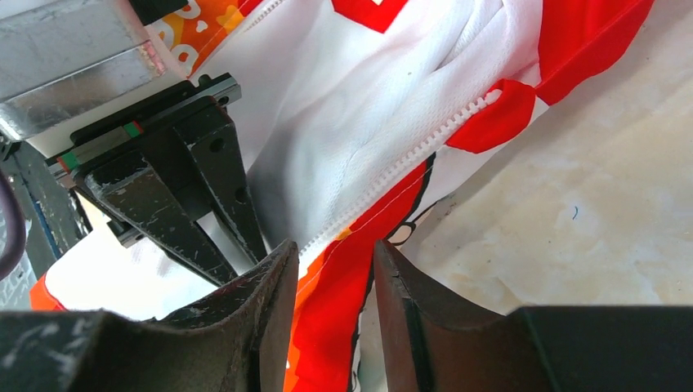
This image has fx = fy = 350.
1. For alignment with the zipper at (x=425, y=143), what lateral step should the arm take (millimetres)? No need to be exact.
34 mm to the right.
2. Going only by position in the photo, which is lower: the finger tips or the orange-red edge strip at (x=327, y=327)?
The orange-red edge strip at (x=327, y=327).
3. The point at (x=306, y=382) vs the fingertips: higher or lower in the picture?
Lower.
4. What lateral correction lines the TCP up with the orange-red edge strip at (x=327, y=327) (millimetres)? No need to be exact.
6 mm to the left.
